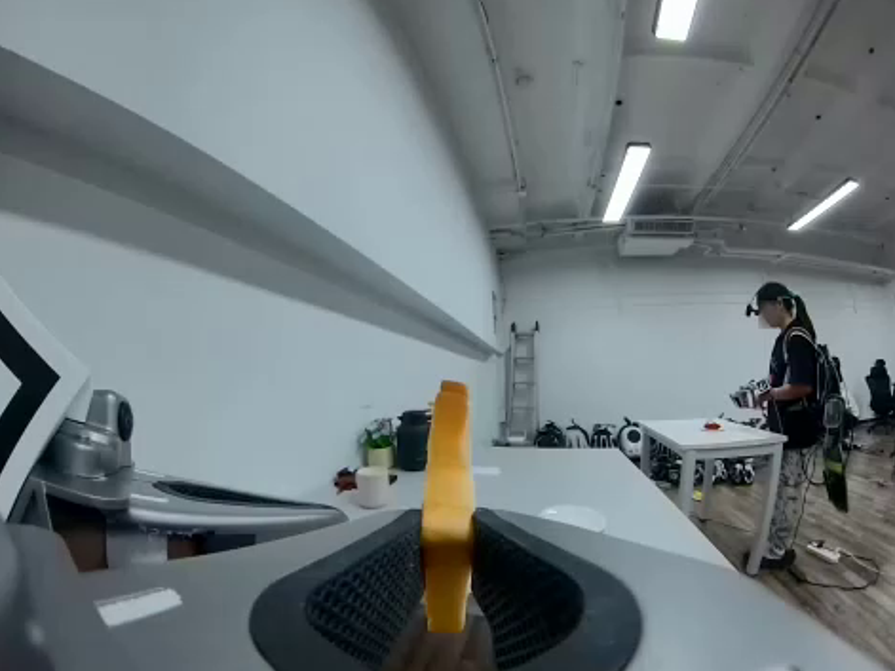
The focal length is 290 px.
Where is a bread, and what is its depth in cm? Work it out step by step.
Pixel: (447, 478)
Opposite edges: (423, 506), (475, 508)
Span in pixels = √((475 − 423)² + (508 − 506)²) = 52 px
Real span ≈ 1.9 cm
Depth = focal length × real span / span in pixels = 290 × 1.9 / 52 = 10.6 cm
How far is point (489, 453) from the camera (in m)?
1.213
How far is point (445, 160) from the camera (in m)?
1.747
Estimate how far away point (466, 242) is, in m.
2.193
